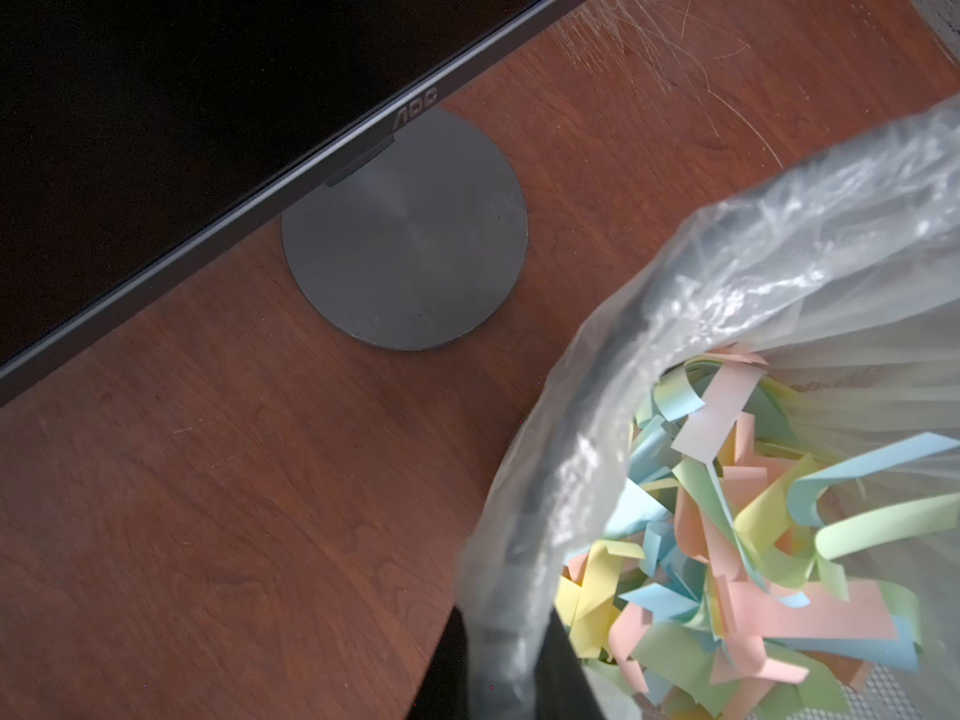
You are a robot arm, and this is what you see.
Q: Compute the up-down displacement of the monitor from the gripper's pointing axis in the end effector's frame.
A. 93 mm down
B. 93 mm up
A: B. 93 mm up
Q: By how much should the gripper move forward to bring its tips level with the yellow sticky note near (572, 591)?
A. 65 mm
B. 119 mm
C. 217 mm
D. 36 mm
A: A. 65 mm
Q: How far should the end effector advance along its axis to be level with the monitor?
A. 37 mm
B. 74 mm
A: B. 74 mm
Q: In the direction the gripper is pointing, how far off is the pink sticky note near (701, 438)?
A. 99 mm
B. 173 mm
A: A. 99 mm
Q: How much lateral travel brings the tool tip in line with the pink sticky note near (701, 438)?
A. 94 mm to the left
B. 94 mm to the right
A: B. 94 mm to the right
Q: Test item: indicate whether the monitor is located left or right of the gripper.
A. right
B. left
A: B. left
Q: How far left or right should I steer the arm to line up with the yellow sticky note near (572, 591)?
A. 31 mm to the left
B. 31 mm to the right
A: B. 31 mm to the right
